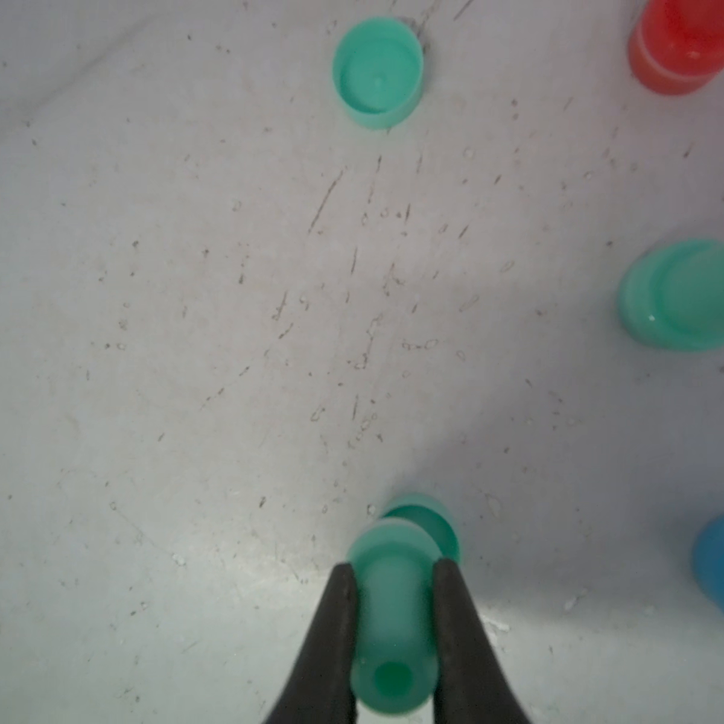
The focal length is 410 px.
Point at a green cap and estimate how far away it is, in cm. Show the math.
Position in the image: (380, 49)
Edges: (332, 73), (422, 73)
Apparent size = 422 - 332 = 90 px
True size ≈ 2.7 cm
Depth = focal length × true size / apparent size = 410 × 2.7 / 90 = 12.3 cm
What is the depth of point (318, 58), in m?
0.126
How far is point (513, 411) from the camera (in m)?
0.119
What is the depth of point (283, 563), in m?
0.127
